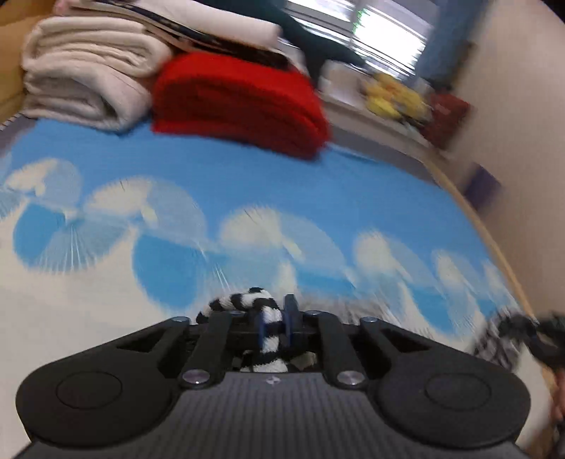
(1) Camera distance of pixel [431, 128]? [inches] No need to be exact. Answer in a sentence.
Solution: Pixel [431, 128] sits 52 inches from the camera.
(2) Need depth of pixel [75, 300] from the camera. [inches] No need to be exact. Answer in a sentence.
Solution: From the lens, pixel [75, 300] is about 12 inches away.
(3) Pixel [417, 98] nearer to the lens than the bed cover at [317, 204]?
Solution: No
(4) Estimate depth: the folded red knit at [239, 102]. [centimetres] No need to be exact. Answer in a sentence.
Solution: The camera is separated from the folded red knit at [239, 102] by 67 centimetres.
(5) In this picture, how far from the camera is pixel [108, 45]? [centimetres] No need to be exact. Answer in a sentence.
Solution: The range from the camera to pixel [108, 45] is 51 centimetres.
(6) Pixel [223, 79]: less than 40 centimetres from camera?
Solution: No
